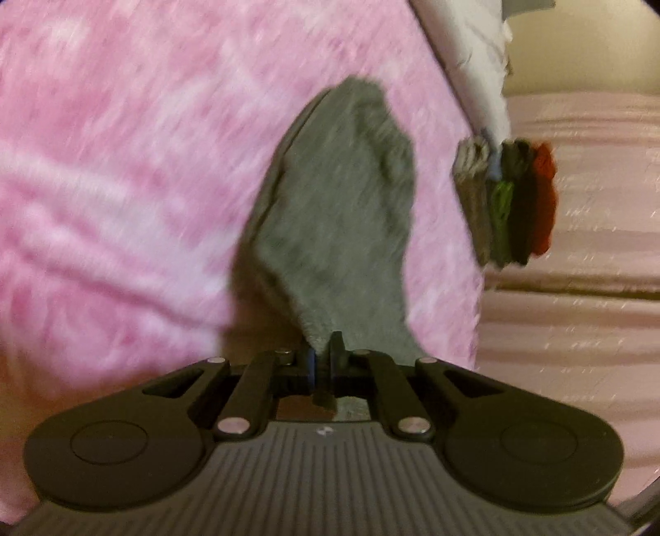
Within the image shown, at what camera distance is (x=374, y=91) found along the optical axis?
34.1 centimetres

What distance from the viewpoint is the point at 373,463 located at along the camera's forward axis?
4.9 centimetres

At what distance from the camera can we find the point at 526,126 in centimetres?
141.4

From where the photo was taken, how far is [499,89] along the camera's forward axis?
2.815 ft

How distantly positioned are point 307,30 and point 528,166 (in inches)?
25.05

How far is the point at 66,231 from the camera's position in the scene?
116 millimetres

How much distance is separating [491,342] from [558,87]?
1624 millimetres

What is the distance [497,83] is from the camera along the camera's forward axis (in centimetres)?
84.6

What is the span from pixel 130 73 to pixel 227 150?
0.303 ft

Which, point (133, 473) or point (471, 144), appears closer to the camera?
point (133, 473)

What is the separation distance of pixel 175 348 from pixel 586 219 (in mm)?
1704

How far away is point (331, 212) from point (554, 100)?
2.01 metres

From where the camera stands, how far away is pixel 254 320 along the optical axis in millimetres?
219

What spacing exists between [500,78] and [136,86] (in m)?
1.28

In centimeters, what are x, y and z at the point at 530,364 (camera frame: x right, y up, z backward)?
(90.7, -44.6, -108.3)

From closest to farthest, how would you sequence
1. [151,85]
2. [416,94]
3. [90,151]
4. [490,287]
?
1. [90,151]
2. [151,85]
3. [416,94]
4. [490,287]

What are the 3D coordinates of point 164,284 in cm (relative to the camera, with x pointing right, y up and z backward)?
(-9.4, -1.2, -16.3)

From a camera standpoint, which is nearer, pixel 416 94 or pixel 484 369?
pixel 416 94

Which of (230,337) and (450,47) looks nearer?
(230,337)

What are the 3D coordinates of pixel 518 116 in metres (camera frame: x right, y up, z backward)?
(1.189, 0.900, -1.462)

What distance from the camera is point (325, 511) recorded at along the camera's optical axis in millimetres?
38

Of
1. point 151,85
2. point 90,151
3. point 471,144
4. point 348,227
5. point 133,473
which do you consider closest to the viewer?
point 133,473

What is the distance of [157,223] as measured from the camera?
16.2 cm
